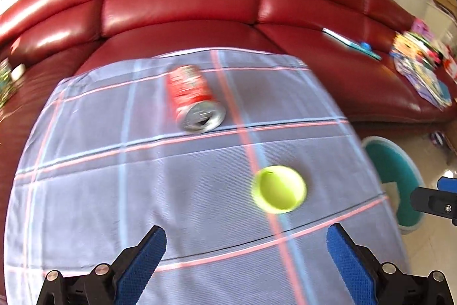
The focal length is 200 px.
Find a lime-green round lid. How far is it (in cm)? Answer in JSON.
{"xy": [279, 189], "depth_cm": 23.1}
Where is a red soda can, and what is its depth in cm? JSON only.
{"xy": [193, 100], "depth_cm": 22.1}
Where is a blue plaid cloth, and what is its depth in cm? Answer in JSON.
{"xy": [183, 206], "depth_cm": 20.5}
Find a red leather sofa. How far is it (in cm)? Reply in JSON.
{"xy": [249, 8], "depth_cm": 70.2}
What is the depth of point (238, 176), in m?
0.235
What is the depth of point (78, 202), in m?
0.180
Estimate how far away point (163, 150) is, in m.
0.237
